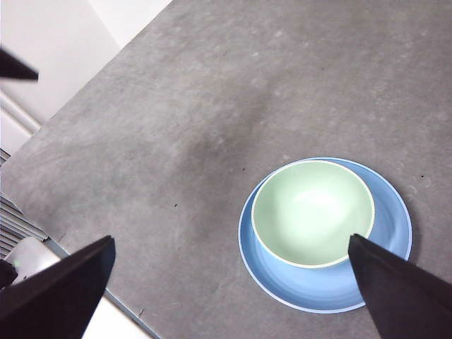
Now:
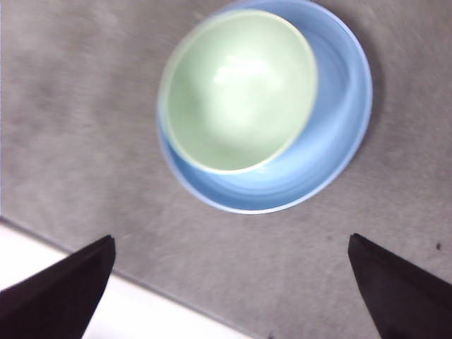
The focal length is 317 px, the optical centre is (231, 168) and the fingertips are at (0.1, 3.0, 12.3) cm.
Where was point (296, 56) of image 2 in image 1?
[360, 204]
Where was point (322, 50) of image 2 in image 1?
[376, 205]
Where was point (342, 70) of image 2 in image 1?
[389, 224]
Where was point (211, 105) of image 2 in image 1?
[283, 216]
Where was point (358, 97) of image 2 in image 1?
[400, 245]
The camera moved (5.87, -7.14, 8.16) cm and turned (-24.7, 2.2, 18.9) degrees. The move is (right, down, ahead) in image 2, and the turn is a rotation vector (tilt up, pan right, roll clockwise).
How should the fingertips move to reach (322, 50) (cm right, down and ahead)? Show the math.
Match in image 1: (376, 205)
Lens distortion: small
Without the rotation = (376, 205) rotated by (24.7, -2.2, -18.9) degrees = (353, 16)
Shift in y = 16 − 50 = -34 px
Pixels from centre = 16 − 168 = -152 px
Depth = (focal length × move down − pixels from centre × move ahead) / shift = (317 × (-7.14) − (-152) × 8.16) / (-34) = (-2263.38 − (-1240.32)) / (-34) = -1023.06 / (-34) = 30.1 cm
Right of the camera = (x − centre x) × depth / focal length = (322 − 231) × 30.1 / 317 = 8.6 cm
Down from the camera = (y − centre y) × depth / focal length = (50 − 168) × 30.1 / 317 = -11.2 cm
Offset = (right, down, depth) − fingertips = (8.6, -11.2, 30.1) − (0.1, 3.0, 12.3) = (8.5, -14.2, 17.8) cm
Would the fingertips close on that exact spot? no
